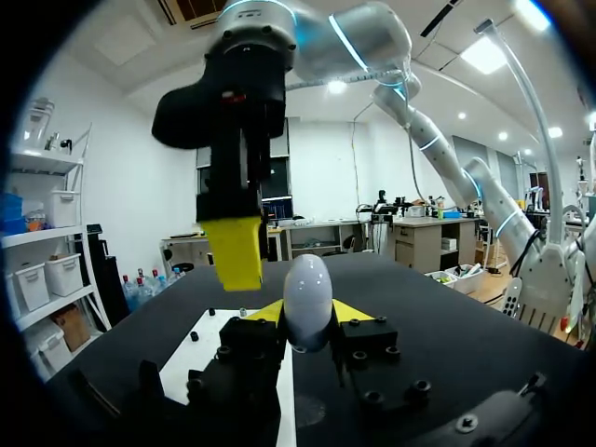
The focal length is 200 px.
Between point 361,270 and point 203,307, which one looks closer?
point 203,307

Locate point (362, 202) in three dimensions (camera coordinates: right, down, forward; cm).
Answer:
(80.5, -36.1, 274.5)

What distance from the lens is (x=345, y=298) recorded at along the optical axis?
355mm

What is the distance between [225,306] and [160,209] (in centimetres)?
264.2

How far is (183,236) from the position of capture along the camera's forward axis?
2315 millimetres

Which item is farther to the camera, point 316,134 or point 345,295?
point 316,134

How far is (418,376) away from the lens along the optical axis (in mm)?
133

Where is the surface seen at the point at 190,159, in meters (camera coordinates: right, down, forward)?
(-1.924, -1.120, 2.690)

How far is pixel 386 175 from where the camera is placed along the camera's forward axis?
271.4 centimetres

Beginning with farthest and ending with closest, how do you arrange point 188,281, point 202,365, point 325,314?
point 188,281 > point 202,365 > point 325,314

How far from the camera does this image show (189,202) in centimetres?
269.2

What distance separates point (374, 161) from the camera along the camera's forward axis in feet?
8.984

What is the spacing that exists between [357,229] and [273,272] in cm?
214.3

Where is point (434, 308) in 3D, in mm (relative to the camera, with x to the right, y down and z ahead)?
(211, 135, 255)

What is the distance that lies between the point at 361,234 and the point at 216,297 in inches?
93.26

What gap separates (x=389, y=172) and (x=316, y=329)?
3042 millimetres

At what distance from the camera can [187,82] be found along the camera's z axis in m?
1.421

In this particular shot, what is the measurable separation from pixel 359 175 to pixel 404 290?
2618 mm

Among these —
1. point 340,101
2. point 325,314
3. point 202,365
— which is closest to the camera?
point 325,314

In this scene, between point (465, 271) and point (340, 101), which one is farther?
point (340, 101)

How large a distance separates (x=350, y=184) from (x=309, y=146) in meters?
0.825

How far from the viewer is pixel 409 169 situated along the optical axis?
8.875 ft

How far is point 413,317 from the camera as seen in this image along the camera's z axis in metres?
0.250
